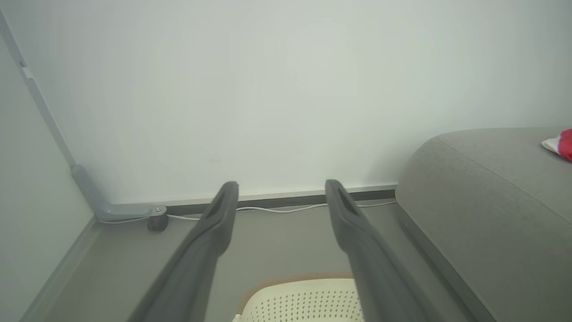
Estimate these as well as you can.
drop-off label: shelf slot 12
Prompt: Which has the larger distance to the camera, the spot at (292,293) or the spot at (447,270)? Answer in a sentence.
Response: Of the spot at (292,293) and the spot at (447,270), the one with the larger depth is the spot at (447,270).

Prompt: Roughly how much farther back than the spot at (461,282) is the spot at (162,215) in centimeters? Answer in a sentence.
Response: The extra depth of the spot at (162,215) over the spot at (461,282) is 22.5 centimetres.

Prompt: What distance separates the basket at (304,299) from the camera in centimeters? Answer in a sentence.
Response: Seen from the camera, the basket at (304,299) lies at a depth of 44.8 centimetres.

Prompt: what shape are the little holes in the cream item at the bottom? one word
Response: round

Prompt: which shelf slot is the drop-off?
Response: The drop-off is shelf slot 12.

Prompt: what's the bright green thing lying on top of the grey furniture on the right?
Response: It's not green, the thing on top there is red and white.

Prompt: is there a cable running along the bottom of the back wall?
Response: yes, a thin white one

